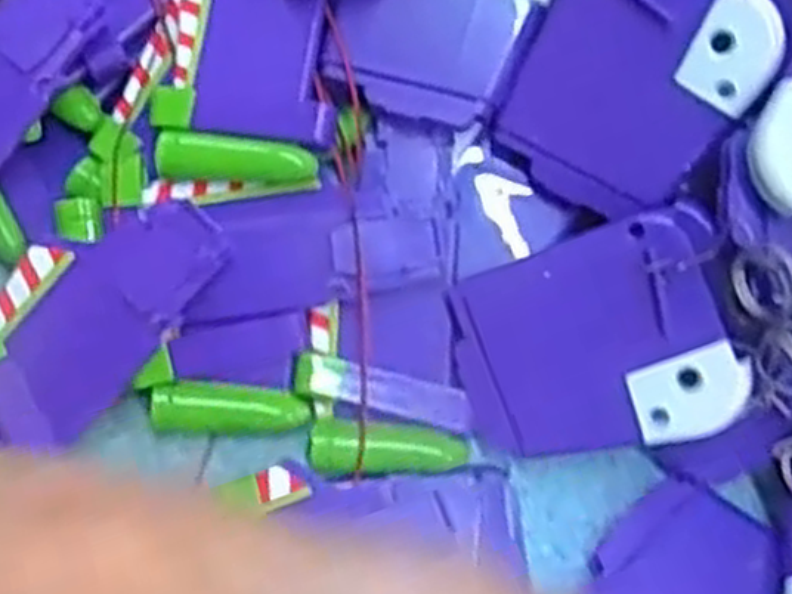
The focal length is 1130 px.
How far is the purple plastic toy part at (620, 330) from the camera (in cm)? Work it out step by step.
Endpoints: (460, 382), (721, 314)
Actual span ≈ 6.3 cm
Apparent span = √((721 − 460)² + (382 − 314)²) = 270 px
Depth = focal length × actual span ÷ apparent span = 1130 × 6.3 ÷ 270 = 26.4 cm
